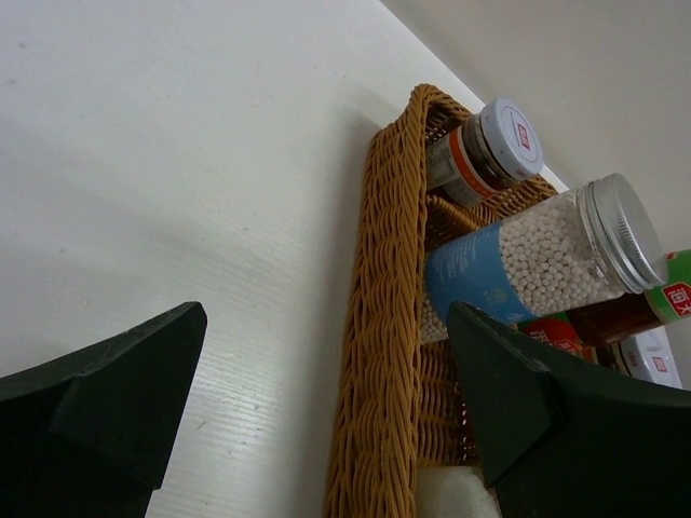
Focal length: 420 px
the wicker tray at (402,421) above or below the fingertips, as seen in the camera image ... below
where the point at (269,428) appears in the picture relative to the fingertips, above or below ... below
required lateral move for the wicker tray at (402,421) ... right
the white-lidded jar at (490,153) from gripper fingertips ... 199 millimeters
